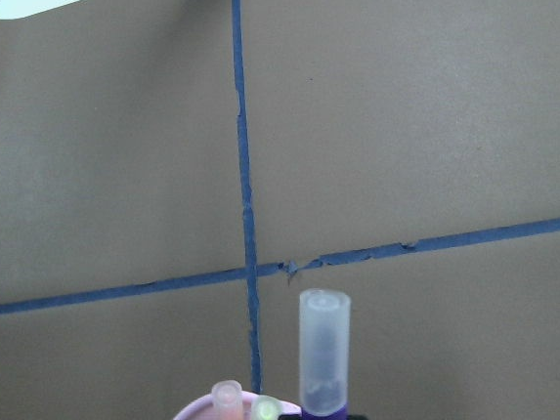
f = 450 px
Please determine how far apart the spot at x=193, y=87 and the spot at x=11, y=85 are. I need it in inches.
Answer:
roughly 10.1 in
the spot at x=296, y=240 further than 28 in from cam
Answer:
no
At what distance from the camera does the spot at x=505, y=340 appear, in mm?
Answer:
roughly 317 mm
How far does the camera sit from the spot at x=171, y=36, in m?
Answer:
roughly 0.523 m
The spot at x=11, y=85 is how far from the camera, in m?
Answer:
roughly 0.564 m
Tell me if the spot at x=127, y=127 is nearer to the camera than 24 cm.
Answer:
no
